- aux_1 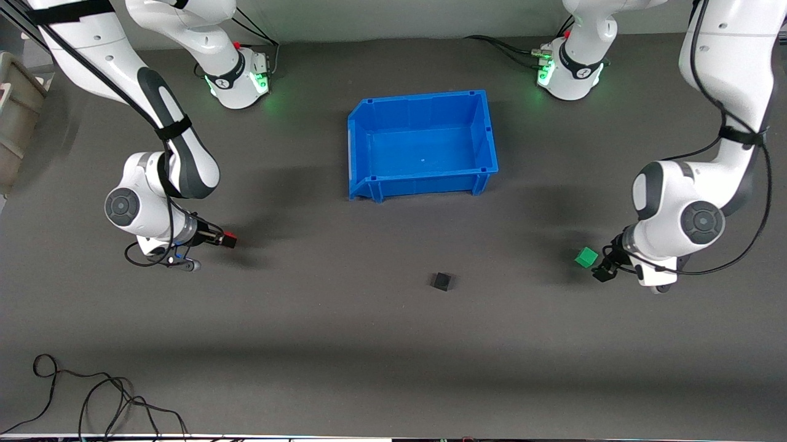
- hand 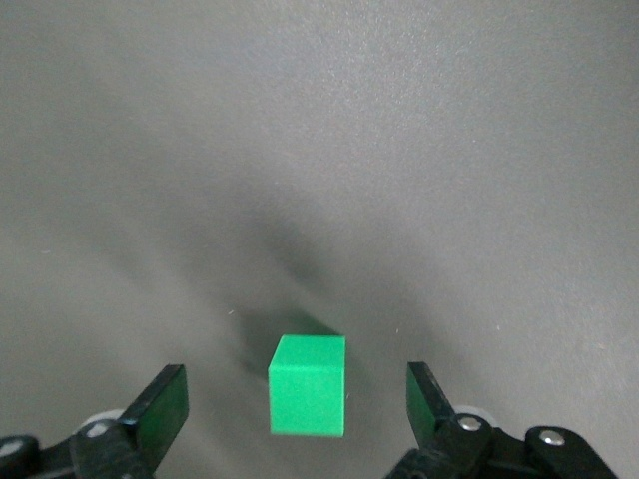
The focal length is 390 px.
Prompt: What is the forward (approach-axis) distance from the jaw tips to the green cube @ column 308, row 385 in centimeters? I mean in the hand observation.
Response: Approx. 1.1 centimeters.

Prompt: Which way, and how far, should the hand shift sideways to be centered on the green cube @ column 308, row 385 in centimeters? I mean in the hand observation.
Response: Right 0.4 centimeters.

